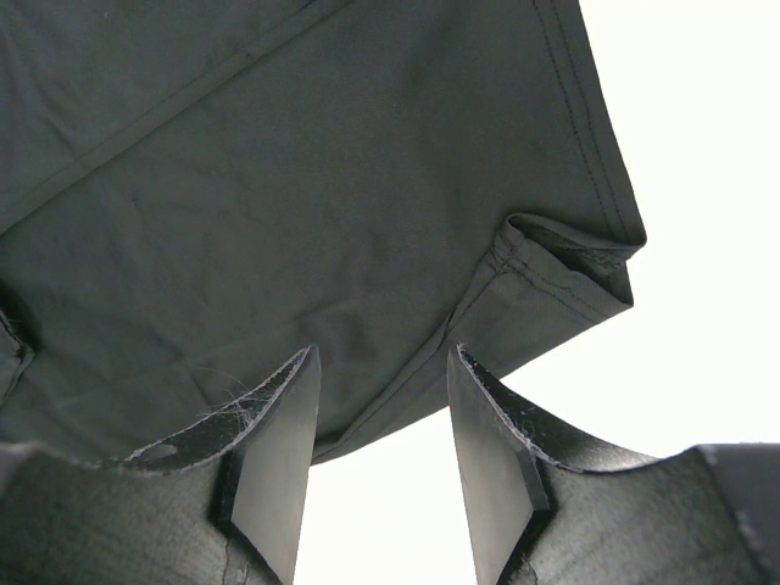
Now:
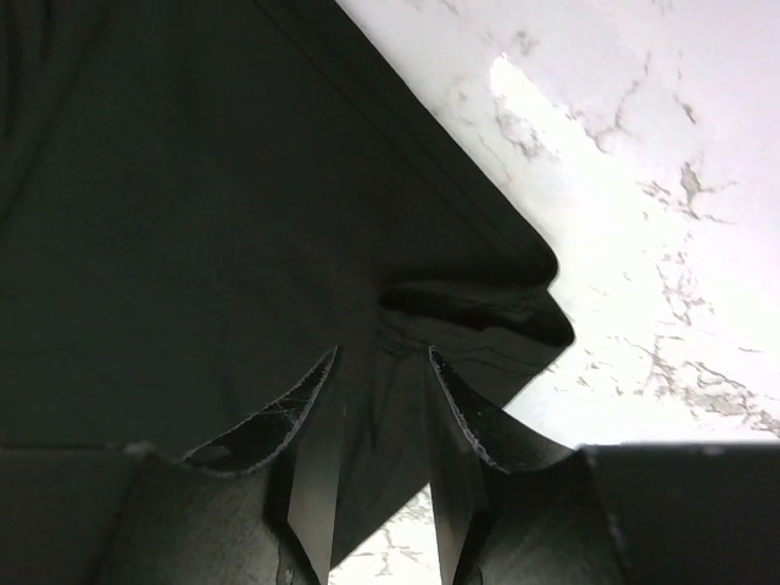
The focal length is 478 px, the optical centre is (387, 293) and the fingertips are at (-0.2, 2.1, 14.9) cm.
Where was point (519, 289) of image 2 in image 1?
[611, 245]
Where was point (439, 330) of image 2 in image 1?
[541, 258]
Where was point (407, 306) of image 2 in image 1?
[525, 230]
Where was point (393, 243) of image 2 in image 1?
[533, 181]
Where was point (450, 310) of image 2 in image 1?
[555, 245]
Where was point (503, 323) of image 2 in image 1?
[588, 271]
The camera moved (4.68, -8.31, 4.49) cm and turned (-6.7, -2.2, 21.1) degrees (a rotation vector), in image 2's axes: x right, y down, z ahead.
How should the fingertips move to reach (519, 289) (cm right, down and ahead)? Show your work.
In image 1: (611, 245)
Lens distortion: small
With the camera's turn undone = (611, 245) rotated by (6.7, 2.2, -21.1) degrees = (596, 102)
Parallax in y = 102 - 289 = -187 px
Pixels from centre = 102 - 293 = -191 px
Depth = (focal length * move down - pixels from centre * move ahead) / parallax = (478 * (-8.31) - (-191) * 4.49) / (-187) = (-3972.18 - (-857.59)) / (-187) = -3114.59 / (-187) = 16.7 cm
Right of the camera = (x - centre x) * depth / focal length = (519 - 387) * 16.7 / 478 = 4.6 cm
Down from the camera = (y - centre y) * depth / focal length = (289 - 293) * 16.7 / 478 = -0.1 cm
From the fingertips = (right, down, depth) - fingertips = (4.6, -0.1, 16.7) - (-0.2, 2.1, 14.9) = (4.8, -2.2, 1.8) cm
Between the fingers? no
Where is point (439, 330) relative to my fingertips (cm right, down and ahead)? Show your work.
In image 1: (541, 258)
Lens distortion: small
With the camera's turn undone = (541, 258) rotated by (6.7, 2.2, -21.1) degrees = (531, 143)
Parallax in y = 143 - 330 = -187 px
Pixels from centre = 143 - 293 = -150 px
Depth = (focal length * move down - pixels from centre * move ahead) / parallax = (478 * (-8.31) - (-150) * 4.49) / (-187) = (-3972.18 - (-673.5)) / (-187) = -3298.68 / (-187) = 17.6 cm
Right of the camera = (x - centre x) * depth / focal length = (439 - 387) * 17.6 / 478 = 1.9 cm
Down from the camera = (y - centre y) * depth / focal length = (330 - 293) * 17.6 / 478 = 1.4 cm
From the fingertips = (right, down, depth) - fingertips = (1.9, 1.4, 17.6) - (-0.2, 2.1, 14.9) = (2.1, -0.7, 2.7) cm
Between the fingers? no
